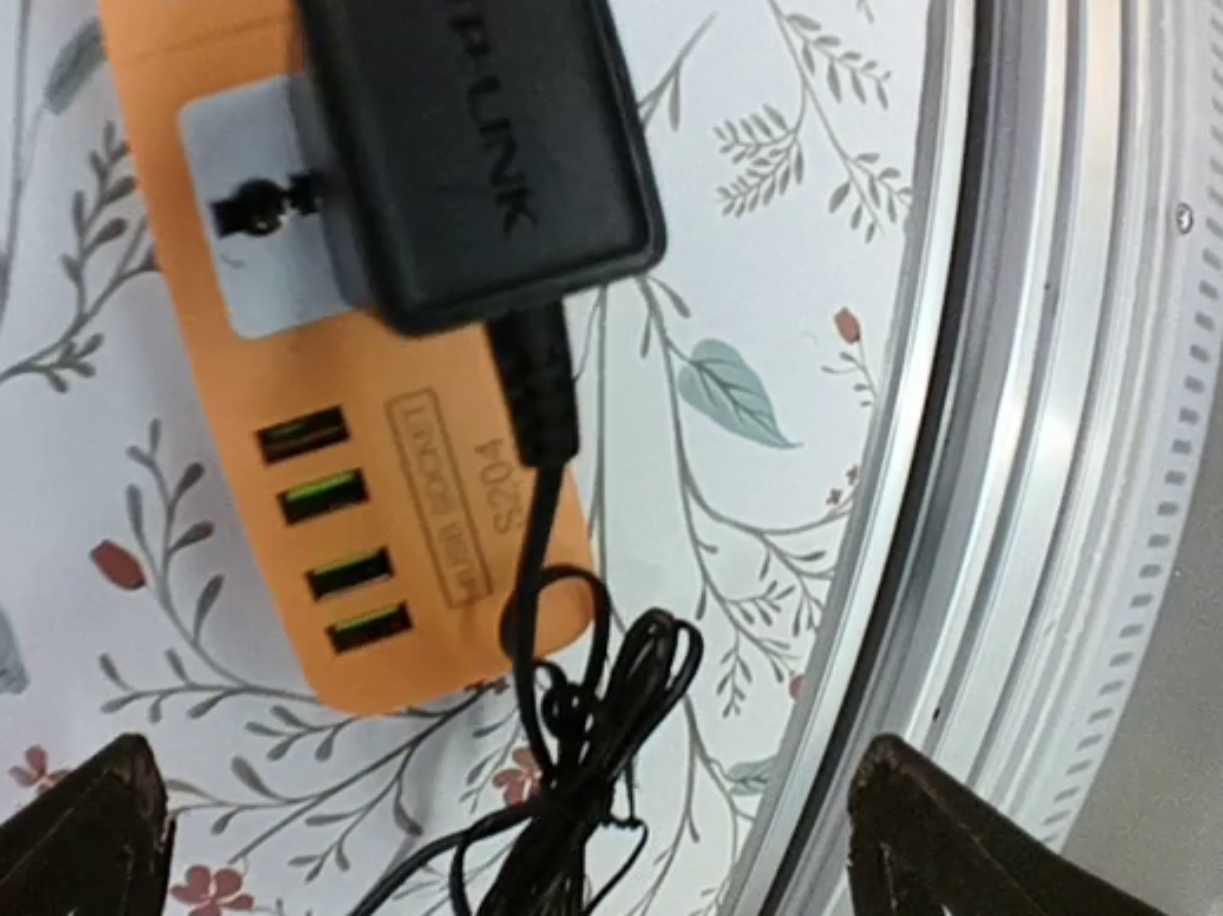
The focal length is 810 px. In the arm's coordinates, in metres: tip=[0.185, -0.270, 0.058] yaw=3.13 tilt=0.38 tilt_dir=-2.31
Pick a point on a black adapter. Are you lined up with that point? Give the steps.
Black adapter: pixel (468, 114)
Going straight down, the gripper lands at: (460, 690)
Error right in the picture ≈ -0.009 m
Error up in the picture ≈ 0.077 m
Picture right, in the arm's axes = (cos(yaw), sin(yaw)) = (cos(3.13), sin(3.13)) = (-1.000, 0.012)
Picture up, in the arm's axes = (-sin(yaw), cos(yaw)) = (-0.012, -1.000)
Move = error right * picture right + error up * picture up = -0.009 * (-1.000, 0.012) + 0.077 * (-0.012, -1.000) = (0.008, -0.077) m
Goal = tip + move = (0.185, -0.270) + (0.008, -0.077) = (0.193, -0.347) m
Distance to move = sqrt(0.008^2 + (-0.077)^2) = 0.077 m
Lined up (within 0.02 m)? 0.077 >= 0.02, so no
